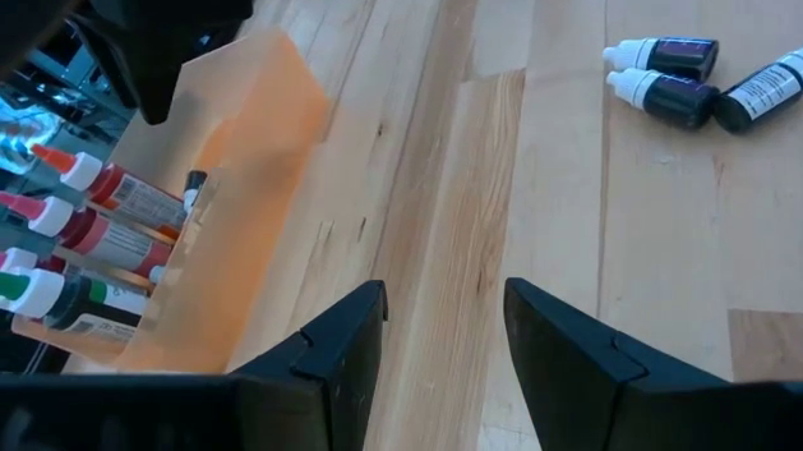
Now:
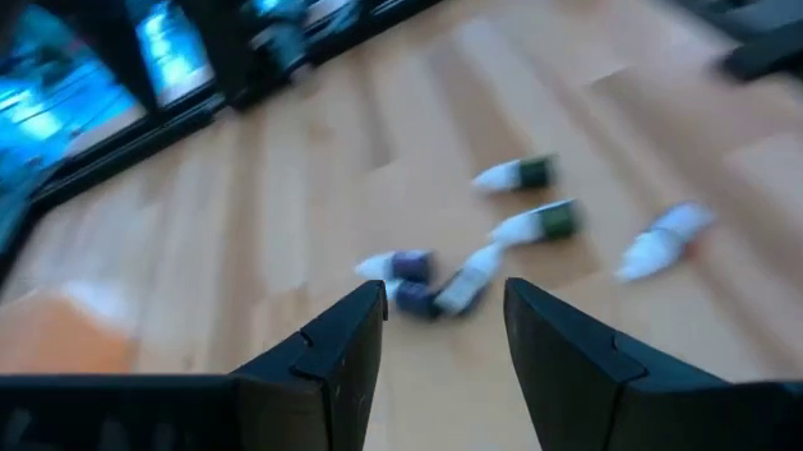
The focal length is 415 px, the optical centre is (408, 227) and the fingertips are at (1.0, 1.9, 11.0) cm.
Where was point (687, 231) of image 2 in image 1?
out of view
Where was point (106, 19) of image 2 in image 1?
out of view
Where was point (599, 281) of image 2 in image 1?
out of view
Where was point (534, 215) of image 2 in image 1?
out of view
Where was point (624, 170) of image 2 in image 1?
out of view
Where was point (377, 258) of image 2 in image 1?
[637, 41]
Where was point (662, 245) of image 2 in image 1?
out of view
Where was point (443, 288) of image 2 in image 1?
[729, 87]
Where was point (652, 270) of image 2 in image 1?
out of view
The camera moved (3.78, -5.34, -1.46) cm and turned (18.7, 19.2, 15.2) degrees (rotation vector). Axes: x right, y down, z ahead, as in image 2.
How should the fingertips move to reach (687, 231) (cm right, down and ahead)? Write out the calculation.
Same point in image 1: out of view, so can't triangulate
Depth by eye ≈ 19.2 cm
Right of the camera ≈ 13.1 cm
Down from the camera ≈ 0.2 cm
Offset = (right, down, depth) - fingertips = (13.1, 0.2, 19.2) - (1.0, 1.9, 11.0) = (12.1, -1.7, 8.2) cm
Between the fingers? no
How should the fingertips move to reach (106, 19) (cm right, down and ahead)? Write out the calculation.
Same point in image 1: out of view, so can't triangulate
Depth by eye ≈ 20.4 cm
Right of the camera ≈ -15.1 cm
Down from the camera ≈ -10.4 cm
Offset = (right, down, depth) - fingertips = (-15.1, -10.4, 20.4) - (1.0, 1.9, 11.0) = (-16.1, -12.3, 9.4) cm
Between the fingers? no
